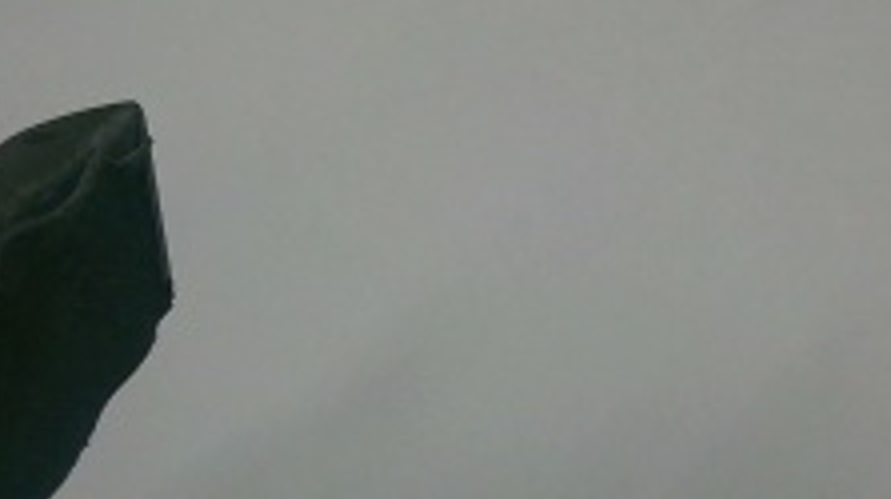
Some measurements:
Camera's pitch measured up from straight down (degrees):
46
